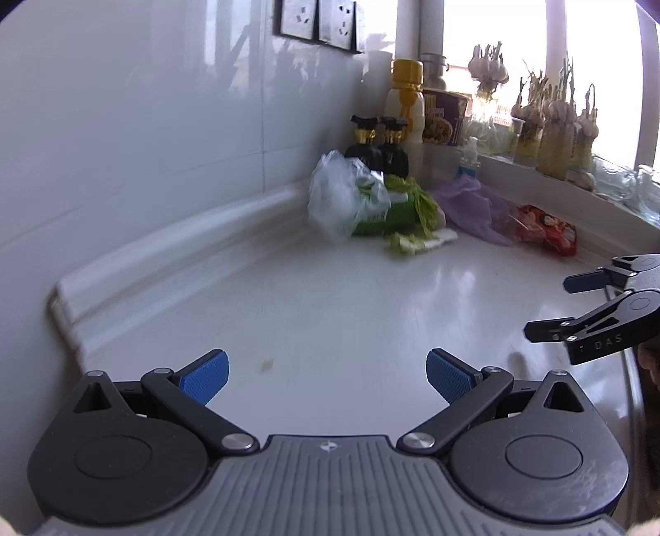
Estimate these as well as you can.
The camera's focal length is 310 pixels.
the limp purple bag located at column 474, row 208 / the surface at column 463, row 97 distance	19.6 centimeters.
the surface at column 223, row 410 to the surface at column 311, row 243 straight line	20.8 centimeters.
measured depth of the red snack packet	32.8 centimeters.
